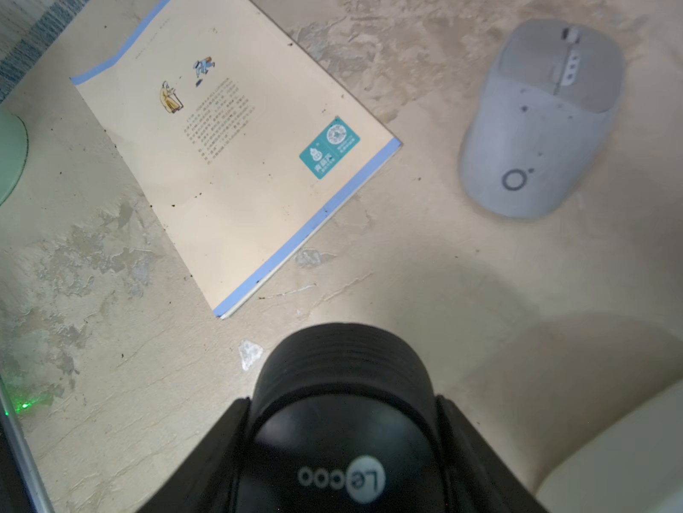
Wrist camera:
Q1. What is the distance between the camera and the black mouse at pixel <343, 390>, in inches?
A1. about 2.9 in

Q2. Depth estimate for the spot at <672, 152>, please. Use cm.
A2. about 15.5 cm

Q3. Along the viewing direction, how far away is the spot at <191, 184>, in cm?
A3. about 22.0 cm

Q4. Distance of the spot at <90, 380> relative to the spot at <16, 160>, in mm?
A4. about 215 mm

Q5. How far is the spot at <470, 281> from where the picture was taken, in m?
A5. about 0.168 m

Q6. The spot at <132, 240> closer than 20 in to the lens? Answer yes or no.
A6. yes

